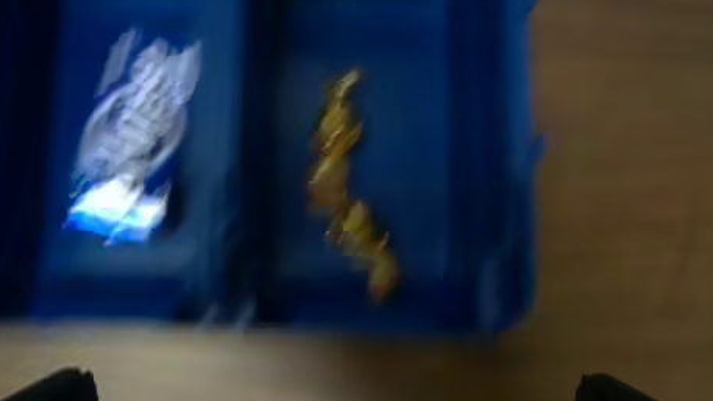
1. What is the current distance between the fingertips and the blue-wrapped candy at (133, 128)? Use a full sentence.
The gap from the gripper tips to the blue-wrapped candy at (133, 128) is around 129mm.
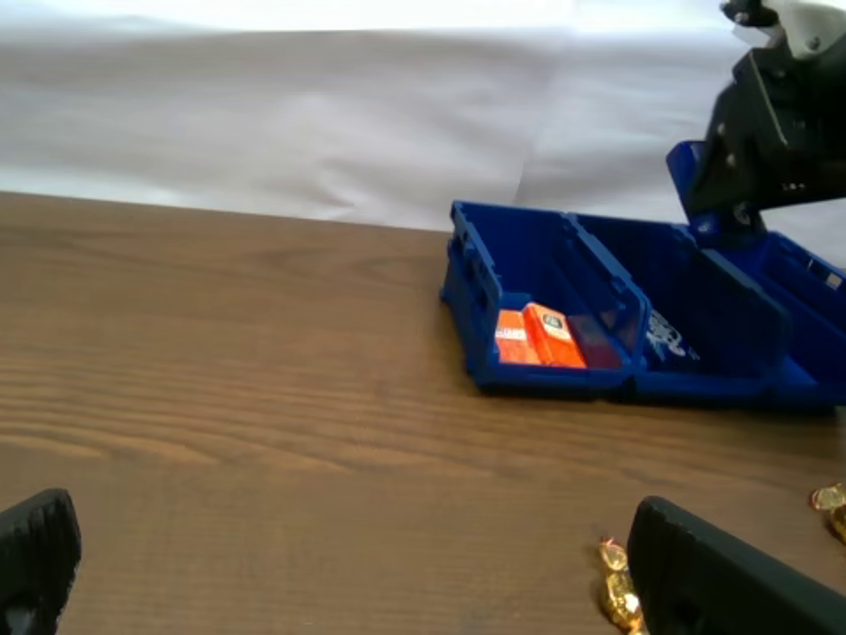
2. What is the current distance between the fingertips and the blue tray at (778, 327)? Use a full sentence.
The gap from the gripper tips to the blue tray at (778, 327) is around 401mm.
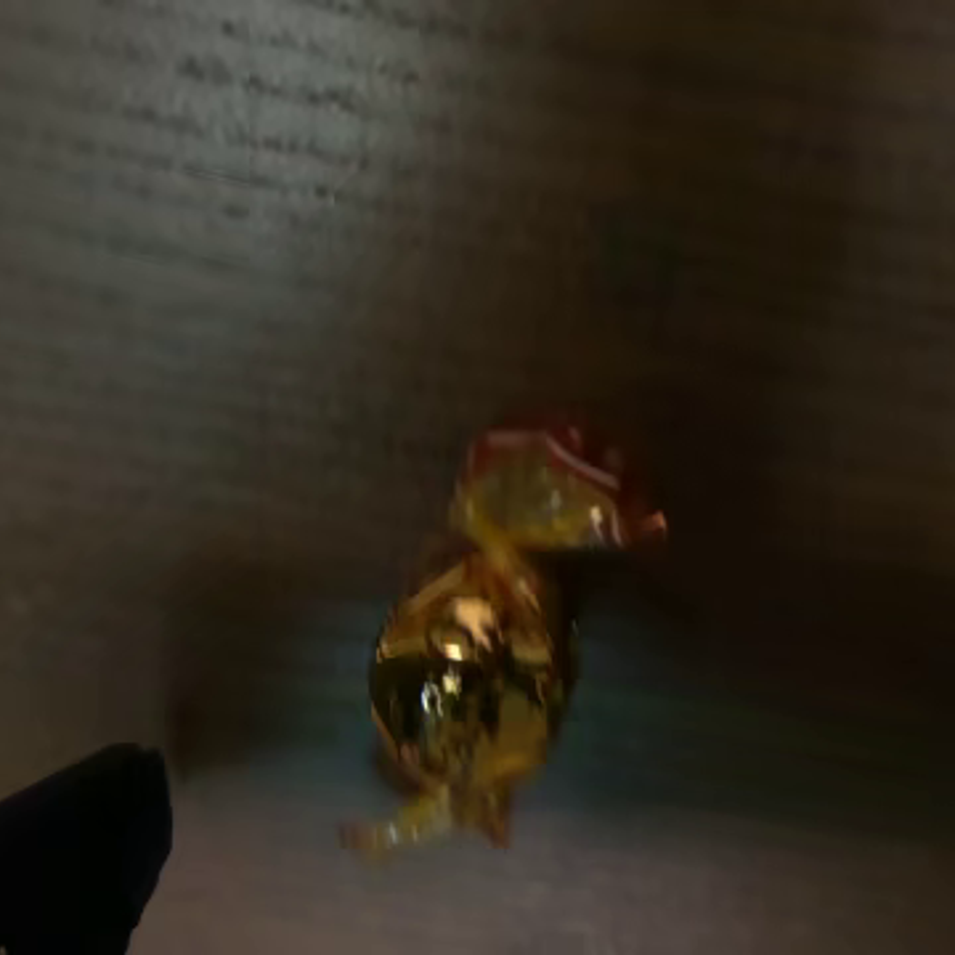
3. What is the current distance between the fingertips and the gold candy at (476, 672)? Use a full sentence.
The gap from the gripper tips to the gold candy at (476, 672) is around 24mm.
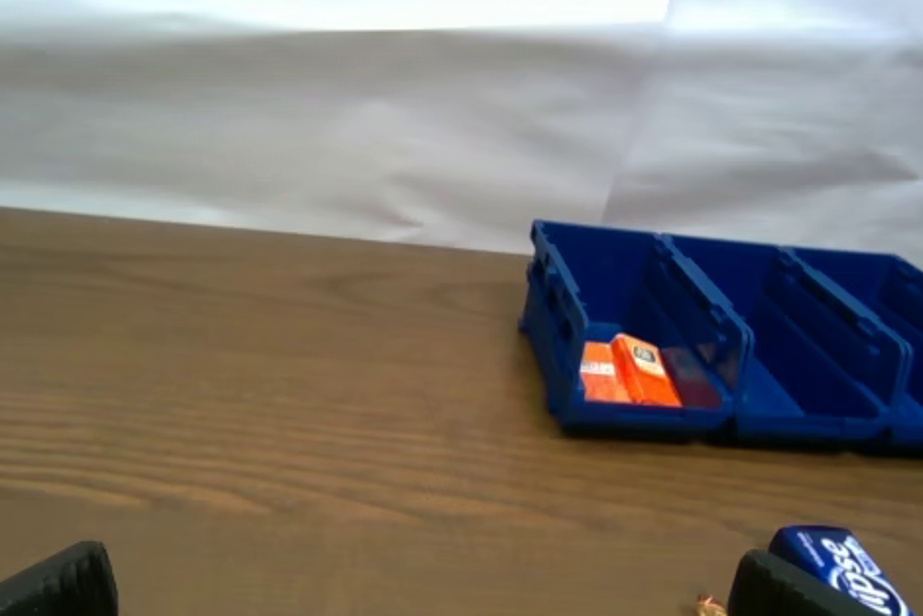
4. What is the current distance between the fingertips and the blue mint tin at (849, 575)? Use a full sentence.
The gap from the gripper tips to the blue mint tin at (849, 575) is around 285mm.
